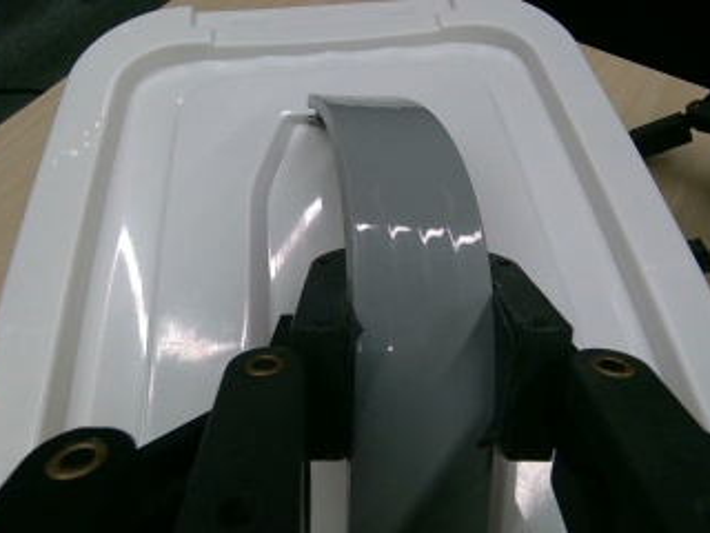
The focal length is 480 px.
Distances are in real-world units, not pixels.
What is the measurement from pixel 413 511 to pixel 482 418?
1.9cm

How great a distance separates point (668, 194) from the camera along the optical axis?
0.32 metres

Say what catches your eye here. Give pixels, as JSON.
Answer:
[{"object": "grey strap handle", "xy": [413, 256]}]

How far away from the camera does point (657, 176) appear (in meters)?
0.33

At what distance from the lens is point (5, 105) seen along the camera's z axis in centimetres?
131.4

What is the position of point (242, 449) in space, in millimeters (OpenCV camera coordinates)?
(-13, 21, 56)

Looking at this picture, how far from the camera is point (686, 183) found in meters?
0.32

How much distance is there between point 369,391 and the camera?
8.1cm

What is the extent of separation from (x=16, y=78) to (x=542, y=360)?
170.5 centimetres

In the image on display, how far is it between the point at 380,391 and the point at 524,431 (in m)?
0.03

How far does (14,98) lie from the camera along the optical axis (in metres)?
1.33

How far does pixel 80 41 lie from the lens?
1443 mm

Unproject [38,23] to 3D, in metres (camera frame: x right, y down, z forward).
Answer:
(-0.963, -0.741, 1.490)

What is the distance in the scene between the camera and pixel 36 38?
57.25 inches
